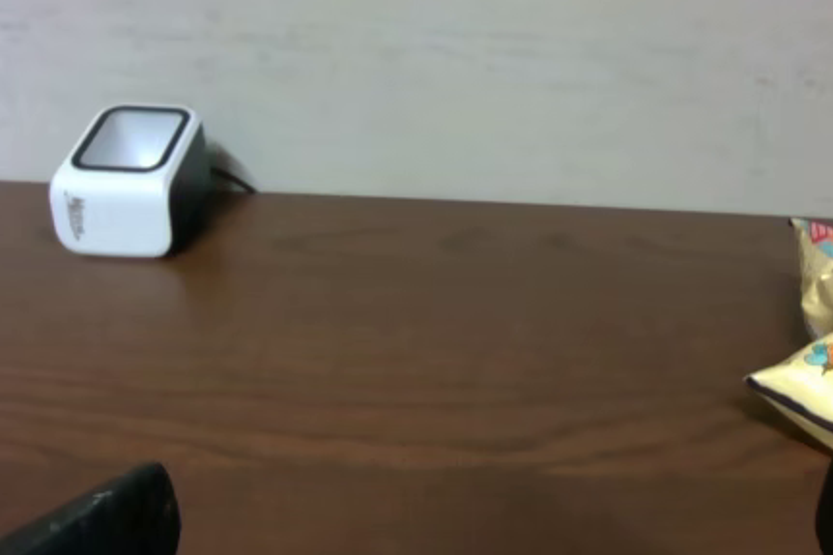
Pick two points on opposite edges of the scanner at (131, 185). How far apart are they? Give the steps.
True span ≈ 12.3 cm
Edge pixels: (131, 105), (131, 256)
Span in the image = 256 − 105 = 151 px
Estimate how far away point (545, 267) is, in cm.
50.9
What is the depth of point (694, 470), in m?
0.326
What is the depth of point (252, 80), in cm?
55.8
